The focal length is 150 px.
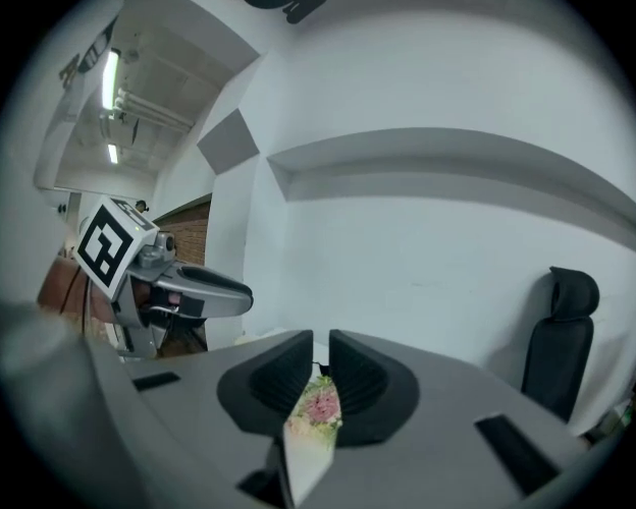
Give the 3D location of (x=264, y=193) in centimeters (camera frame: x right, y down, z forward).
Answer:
(-22.7, -25.7, 60.5)

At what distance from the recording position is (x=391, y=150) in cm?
45.3

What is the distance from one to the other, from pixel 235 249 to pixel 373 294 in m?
0.572

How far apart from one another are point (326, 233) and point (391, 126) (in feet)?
1.455

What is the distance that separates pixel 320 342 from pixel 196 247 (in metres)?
1.423

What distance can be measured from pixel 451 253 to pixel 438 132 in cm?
38.5

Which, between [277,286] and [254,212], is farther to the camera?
[277,286]

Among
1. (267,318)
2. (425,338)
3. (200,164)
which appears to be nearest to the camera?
(425,338)

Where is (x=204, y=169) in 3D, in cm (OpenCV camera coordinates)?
(-92.3, -68.6, 98.1)

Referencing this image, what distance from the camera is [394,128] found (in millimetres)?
347

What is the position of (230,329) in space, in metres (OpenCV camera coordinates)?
(-0.406, 0.350, 0.621)

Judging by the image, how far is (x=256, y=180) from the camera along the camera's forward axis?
55.8cm

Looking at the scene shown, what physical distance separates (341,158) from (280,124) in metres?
0.319

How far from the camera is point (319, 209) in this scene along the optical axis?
64.3cm

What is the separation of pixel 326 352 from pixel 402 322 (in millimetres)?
295

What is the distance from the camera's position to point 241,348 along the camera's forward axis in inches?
2.88

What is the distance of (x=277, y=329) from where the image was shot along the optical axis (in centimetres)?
66.0

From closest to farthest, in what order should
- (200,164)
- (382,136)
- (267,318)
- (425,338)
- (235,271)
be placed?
(382,136) → (425,338) → (235,271) → (267,318) → (200,164)

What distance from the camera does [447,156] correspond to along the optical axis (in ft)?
1.283

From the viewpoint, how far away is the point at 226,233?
636mm

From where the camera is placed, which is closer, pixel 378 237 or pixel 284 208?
pixel 378 237

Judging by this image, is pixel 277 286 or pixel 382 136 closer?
pixel 382 136

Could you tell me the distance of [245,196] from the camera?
57.9 centimetres
